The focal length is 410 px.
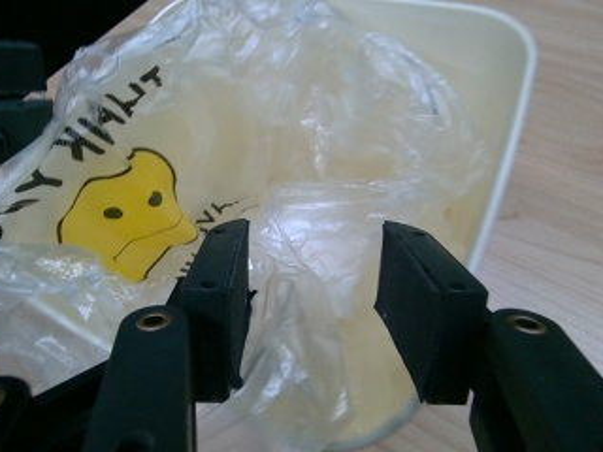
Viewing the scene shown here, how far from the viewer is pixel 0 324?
114 millimetres

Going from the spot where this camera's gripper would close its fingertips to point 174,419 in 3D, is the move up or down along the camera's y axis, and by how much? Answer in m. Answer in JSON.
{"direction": "down", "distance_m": 0.017}

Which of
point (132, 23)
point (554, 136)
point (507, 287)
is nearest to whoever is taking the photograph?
point (507, 287)

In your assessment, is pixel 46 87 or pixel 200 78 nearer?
pixel 200 78

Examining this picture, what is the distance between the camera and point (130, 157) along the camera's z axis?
160 millimetres

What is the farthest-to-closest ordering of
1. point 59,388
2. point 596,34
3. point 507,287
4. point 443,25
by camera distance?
point 596,34 → point 507,287 → point 443,25 → point 59,388

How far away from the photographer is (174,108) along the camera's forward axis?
6.49 inches

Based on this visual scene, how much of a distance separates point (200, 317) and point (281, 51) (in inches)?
5.24

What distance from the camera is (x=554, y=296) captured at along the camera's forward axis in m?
0.24

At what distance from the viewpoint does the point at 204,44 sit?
6.34 inches

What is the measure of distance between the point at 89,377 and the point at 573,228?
27.6 cm

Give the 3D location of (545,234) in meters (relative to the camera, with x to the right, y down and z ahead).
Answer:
(0.148, 0.005, 0.256)

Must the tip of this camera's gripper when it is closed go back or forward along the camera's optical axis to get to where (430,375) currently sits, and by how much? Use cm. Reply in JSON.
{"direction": "back", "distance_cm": 3.6}

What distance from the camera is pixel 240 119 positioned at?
7.20 inches

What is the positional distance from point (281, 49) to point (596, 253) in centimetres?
21.4

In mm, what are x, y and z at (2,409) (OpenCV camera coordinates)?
(-39, 24, 51)

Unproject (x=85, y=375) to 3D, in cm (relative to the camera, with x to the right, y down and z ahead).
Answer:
(-3.4, 2.4, 6.2)

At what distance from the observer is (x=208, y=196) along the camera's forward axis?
0.20 meters

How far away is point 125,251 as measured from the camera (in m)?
0.18

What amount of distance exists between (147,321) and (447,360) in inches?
2.11

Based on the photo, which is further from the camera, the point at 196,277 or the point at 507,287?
the point at 507,287

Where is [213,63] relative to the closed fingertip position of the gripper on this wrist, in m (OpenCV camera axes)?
(-0.039, -0.073, 0.052)

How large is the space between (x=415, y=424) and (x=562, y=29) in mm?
329

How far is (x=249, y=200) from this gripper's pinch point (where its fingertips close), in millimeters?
104

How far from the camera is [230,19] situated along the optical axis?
0.16 m

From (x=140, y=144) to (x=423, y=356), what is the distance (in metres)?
0.13

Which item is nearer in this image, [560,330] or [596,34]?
[560,330]
